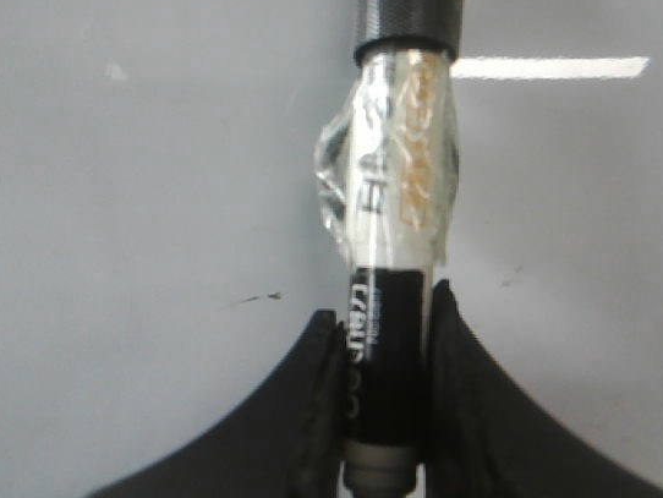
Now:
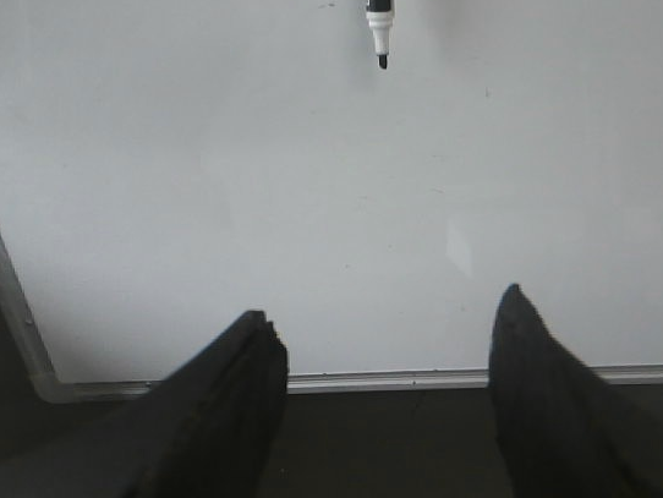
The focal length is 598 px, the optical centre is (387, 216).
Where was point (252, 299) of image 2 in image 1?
out of view
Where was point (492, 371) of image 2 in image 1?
on the gripper
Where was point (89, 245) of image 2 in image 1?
out of view
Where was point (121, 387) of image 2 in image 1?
out of view
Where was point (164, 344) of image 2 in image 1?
out of view
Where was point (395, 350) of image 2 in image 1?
out of view
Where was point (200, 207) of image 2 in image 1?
out of view
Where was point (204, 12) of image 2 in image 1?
[5, 317]
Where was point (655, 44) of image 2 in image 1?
out of view
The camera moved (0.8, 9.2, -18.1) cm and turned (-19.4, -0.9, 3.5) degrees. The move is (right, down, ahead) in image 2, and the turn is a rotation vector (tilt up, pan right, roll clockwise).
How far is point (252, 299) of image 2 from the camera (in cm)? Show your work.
Same point in image 1: out of view, so can't triangulate
Depth by eye ≈ 42.8 cm
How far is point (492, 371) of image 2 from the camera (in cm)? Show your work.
Same point in image 1: it moves with the camera, so can't triangulate
Depth by eye ≈ 11.9 cm
